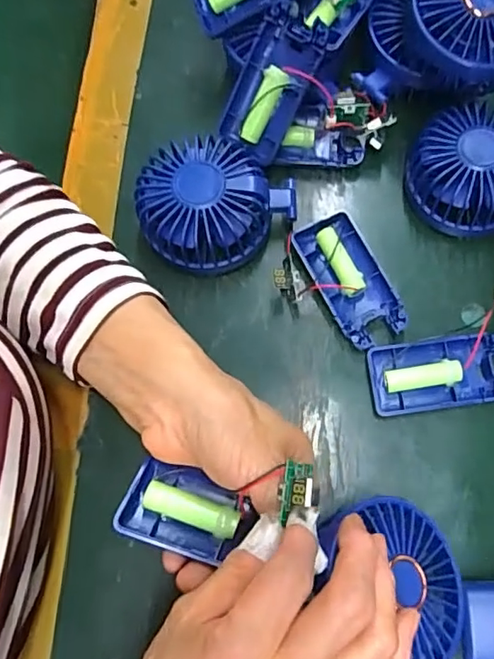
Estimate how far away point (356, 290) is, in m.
0.344
